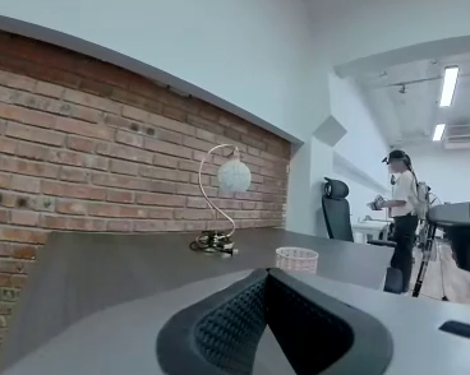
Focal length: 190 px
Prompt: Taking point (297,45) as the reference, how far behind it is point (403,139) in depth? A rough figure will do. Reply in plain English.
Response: The depth of point (403,139) exceeds that of point (297,45) by 312 centimeters.

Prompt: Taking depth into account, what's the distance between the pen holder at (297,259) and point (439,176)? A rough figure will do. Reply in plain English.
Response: Point (439,176) lies at a distance from the pen holder at (297,259) of about 664 centimeters.

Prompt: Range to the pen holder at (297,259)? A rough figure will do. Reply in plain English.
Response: The pen holder at (297,259) sits 35 centimeters from the camera.

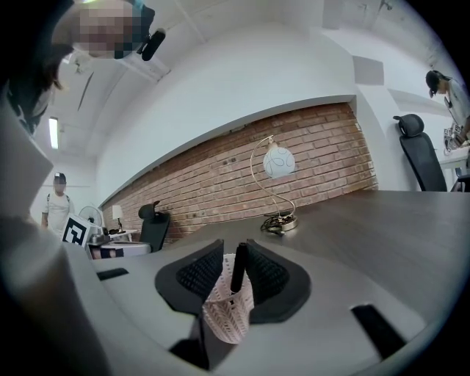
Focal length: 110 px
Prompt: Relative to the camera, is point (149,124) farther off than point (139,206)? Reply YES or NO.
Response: NO

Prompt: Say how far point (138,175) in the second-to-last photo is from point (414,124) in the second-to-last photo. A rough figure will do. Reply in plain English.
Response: Point (138,175) in the second-to-last photo and point (414,124) in the second-to-last photo sit about 600 centimeters from each other.

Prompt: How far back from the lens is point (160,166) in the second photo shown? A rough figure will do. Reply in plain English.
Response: Point (160,166) in the second photo shown lies at roughly 111 centimeters from the camera.

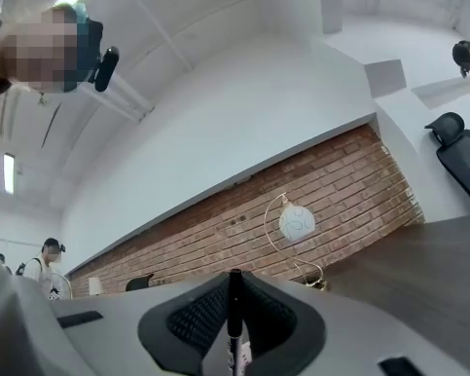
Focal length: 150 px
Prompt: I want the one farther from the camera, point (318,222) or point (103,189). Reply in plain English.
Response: Out of point (318,222) and point (103,189), the one further from the camera is point (103,189).

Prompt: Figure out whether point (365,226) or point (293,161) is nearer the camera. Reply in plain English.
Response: Between point (293,161) and point (365,226), the one closer to the camera is point (365,226).

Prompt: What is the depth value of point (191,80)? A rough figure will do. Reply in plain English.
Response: From the viewpoint of this photo, point (191,80) is 150 centimeters away.

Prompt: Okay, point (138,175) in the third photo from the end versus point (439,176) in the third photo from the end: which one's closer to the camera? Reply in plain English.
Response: Weighing point (138,175) in the third photo from the end against point (439,176) in the third photo from the end for camera distance, the nearer is point (138,175) in the third photo from the end.

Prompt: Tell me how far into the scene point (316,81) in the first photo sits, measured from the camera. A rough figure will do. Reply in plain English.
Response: The depth at point (316,81) in the first photo is 138 centimeters.

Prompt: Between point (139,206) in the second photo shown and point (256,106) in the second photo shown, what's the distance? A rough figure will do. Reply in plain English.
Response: The real-world distance between point (139,206) in the second photo shown and point (256,106) in the second photo shown is approximately 179 centimeters.

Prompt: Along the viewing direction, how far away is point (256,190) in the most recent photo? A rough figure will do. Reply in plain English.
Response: The distance between the lens and point (256,190) in the most recent photo is 95 centimeters.

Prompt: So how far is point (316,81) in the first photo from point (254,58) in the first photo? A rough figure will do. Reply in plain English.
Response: Between point (316,81) in the first photo and point (254,58) in the first photo, the distance is 65 centimeters.

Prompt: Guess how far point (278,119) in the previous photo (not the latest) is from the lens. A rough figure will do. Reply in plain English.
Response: Seen from the camera, point (278,119) in the previous photo (not the latest) lies at a depth of 74 centimeters.

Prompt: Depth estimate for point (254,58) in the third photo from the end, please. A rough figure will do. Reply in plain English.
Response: Judging by eye, point (254,58) in the third photo from the end is 105 centimeters from the camera.

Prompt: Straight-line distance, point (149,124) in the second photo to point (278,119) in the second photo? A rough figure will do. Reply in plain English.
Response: The segment joining point (149,124) in the second photo and point (278,119) in the second photo has a length of 140 centimeters.

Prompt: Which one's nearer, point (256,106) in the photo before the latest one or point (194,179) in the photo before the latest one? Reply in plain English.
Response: Between point (256,106) in the photo before the latest one and point (194,179) in the photo before the latest one, the lens is nearest to point (256,106) in the photo before the latest one.

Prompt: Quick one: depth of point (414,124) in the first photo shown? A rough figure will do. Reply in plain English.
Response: Relative to the camera, point (414,124) in the first photo shown sits at a depth of 359 centimeters.

